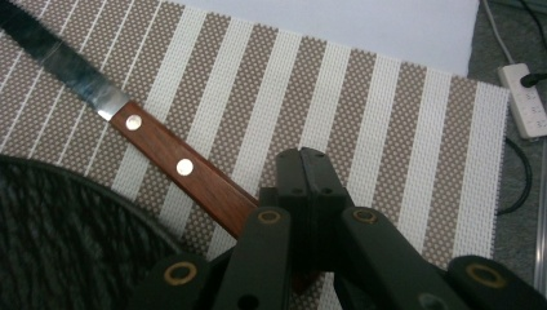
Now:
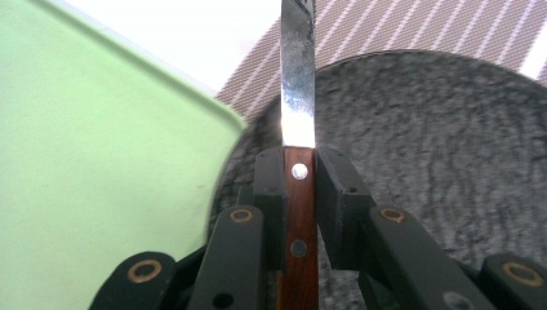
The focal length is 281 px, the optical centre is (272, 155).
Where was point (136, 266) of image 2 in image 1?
on the gripper
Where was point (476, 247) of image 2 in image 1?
out of view
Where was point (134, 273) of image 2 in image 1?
on the gripper
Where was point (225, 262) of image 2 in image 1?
on the gripper
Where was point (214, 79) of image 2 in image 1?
out of view
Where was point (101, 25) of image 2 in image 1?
out of view
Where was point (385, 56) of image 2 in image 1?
out of view
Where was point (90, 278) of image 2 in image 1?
out of view
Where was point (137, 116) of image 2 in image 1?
out of view
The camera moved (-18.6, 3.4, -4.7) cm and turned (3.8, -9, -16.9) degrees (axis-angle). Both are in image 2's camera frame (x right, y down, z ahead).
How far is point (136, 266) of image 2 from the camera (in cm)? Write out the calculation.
Match in image 1: it moves with the camera, so can't triangulate
Depth by eye ~ 5.9 cm
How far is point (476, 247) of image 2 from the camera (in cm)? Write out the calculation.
Match in image 1: out of view, so can't triangulate
Depth by eye ~ 13.8 cm
